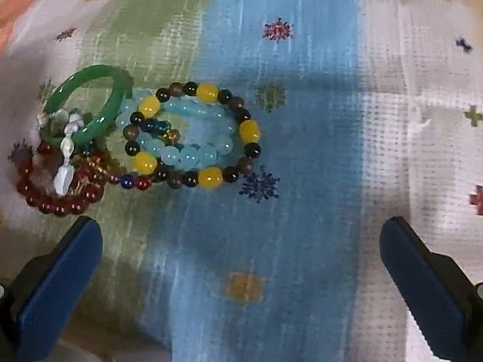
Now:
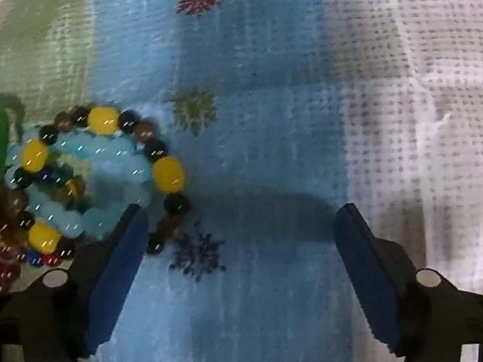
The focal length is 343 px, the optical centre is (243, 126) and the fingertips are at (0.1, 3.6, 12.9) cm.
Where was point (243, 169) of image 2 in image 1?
[297, 135]
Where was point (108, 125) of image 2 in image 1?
[211, 96]
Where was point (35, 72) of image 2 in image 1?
[146, 56]
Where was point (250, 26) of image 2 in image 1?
[311, 53]
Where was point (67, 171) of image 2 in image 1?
[165, 125]
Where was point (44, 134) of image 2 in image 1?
[161, 93]
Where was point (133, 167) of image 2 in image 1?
[225, 124]
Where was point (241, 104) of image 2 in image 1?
[301, 97]
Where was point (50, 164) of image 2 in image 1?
[155, 117]
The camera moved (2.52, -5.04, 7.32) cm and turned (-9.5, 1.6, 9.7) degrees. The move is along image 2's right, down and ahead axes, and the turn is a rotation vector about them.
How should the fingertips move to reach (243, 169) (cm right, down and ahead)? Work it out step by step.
In image 1: (297, 135)
Lens distortion: small
Without the rotation = (297, 135) rotated by (9.5, -1.6, -9.7) degrees = (284, 70)
Shift in y = 70 − 169 = -99 px
Pixels from centre = 70 − 126 = -56 px
Depth = (focal length × move down − pixels from centre × move ahead) / shift = (343 × (-5.04) − (-56) × 7.32) / (-99) = (-1728.72 − (-409.92)) / (-99) = -1318.8 / (-99) = 13.3 cm
Right of the camera = (x − centre x) × depth / focal length = (243 − 243) × 13.3 / 343 = 0.0 cm
Down from the camera = (y − centre y) × depth / focal length = (169 − 126) × 13.3 / 343 = 1.7 cm
Offset = (right, down, depth) − fingertips = (0.0, 1.7, 13.3) − (0.1, 3.6, 12.9) = (-0.1, -1.9, 0.4) cm
Would closing now pinch that exact spot? no
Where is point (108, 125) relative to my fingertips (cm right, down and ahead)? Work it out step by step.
In image 1: (211, 96)
Lens distortion: small
Without the rotation = (211, 96) rotated by (9.5, -1.6, -9.7) degrees = (191, 44)
Shift in x = 191 − 108 = 83 px
Pixels from centre = 191 − 243 = -52 px
Depth = (focal length × move right − pixels from centre × move ahead) / shift = (343 × 2.52 − (-52) × 7.32) / 83 = (864.36 − (-380.64)) / 83 = 1245 / 83 = 15.0 cm
Right of the camera ≈ -6.2 cm
Down from the camera ≈ 0.0 cm
Offset = (right, down, depth) − fingertips = (-6.2, 0.0, 15.0) − (0.1, 3.6, 12.9) = (-6.3, -3.6, 2.1) cm
Would closing now pinch that exact spot? no
